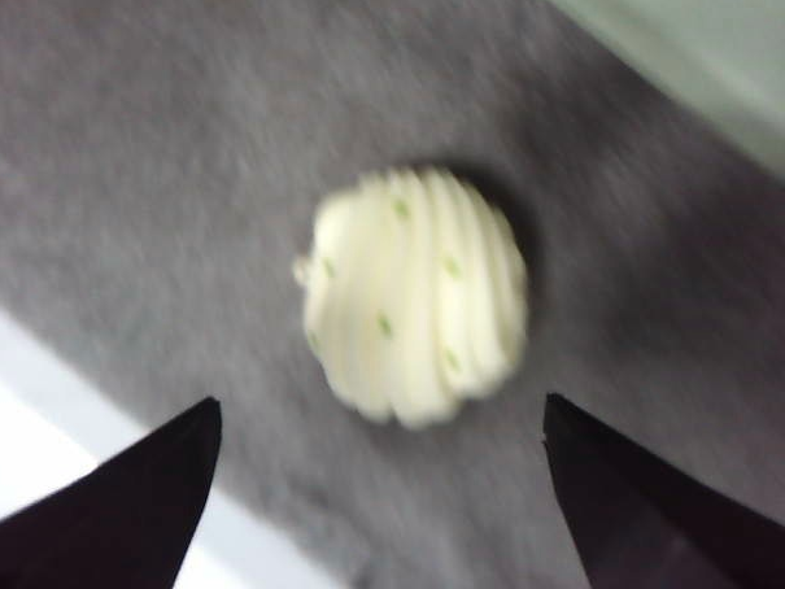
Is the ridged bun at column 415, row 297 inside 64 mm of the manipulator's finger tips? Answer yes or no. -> yes
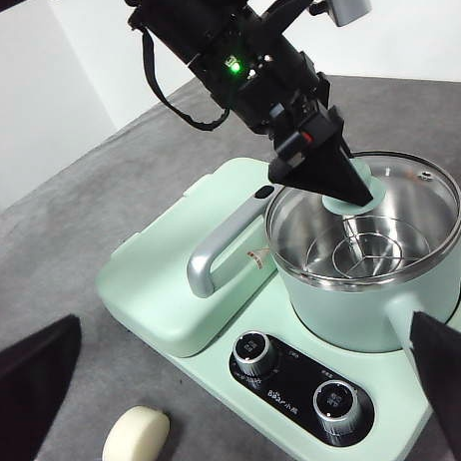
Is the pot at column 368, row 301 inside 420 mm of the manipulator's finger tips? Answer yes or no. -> yes
